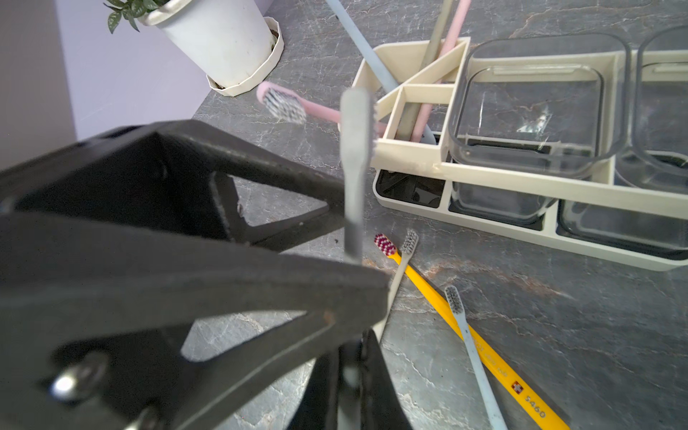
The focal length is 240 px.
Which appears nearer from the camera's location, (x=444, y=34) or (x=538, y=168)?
(x=538, y=168)

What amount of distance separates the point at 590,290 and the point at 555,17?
10.76 inches

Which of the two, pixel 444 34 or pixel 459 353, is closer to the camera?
pixel 444 34

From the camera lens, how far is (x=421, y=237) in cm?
23.4

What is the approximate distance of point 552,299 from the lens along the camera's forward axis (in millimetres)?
184

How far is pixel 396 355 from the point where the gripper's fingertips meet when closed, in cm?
13.7

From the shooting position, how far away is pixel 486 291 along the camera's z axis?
0.659ft

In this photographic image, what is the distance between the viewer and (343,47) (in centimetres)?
37.5

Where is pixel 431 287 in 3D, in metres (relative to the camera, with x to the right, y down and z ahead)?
(0.075, 0.064, 0.212)

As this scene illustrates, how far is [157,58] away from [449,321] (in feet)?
1.89

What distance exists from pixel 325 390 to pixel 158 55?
56.1cm

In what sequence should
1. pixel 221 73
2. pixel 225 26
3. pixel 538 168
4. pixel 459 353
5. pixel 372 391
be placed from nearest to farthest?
pixel 372 391
pixel 538 168
pixel 459 353
pixel 225 26
pixel 221 73

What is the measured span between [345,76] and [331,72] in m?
0.03

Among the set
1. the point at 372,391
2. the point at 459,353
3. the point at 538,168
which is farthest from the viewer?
the point at 459,353

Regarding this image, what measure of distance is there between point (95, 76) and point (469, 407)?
2.034 ft

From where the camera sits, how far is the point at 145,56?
1.343 feet

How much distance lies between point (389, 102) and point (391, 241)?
12.8cm

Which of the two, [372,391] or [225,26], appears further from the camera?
[225,26]

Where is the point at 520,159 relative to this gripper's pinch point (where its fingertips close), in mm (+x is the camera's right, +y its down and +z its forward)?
(94, -76, 35)

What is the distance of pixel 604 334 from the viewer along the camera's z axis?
0.550 ft

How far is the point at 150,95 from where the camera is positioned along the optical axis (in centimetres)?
42.8

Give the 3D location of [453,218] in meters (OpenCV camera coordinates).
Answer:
(0.097, 0.008, 0.216)

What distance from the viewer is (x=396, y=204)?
0.786 ft

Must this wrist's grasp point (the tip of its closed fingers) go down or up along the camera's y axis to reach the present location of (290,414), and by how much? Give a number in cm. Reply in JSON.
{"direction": "down", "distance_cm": 12.4}

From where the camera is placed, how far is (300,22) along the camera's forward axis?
44.4 cm

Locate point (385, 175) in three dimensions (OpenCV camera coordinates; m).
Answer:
(0.042, -0.033, 0.254)

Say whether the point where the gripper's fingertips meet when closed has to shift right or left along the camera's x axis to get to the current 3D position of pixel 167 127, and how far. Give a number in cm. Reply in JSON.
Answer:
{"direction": "left", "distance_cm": 5.7}
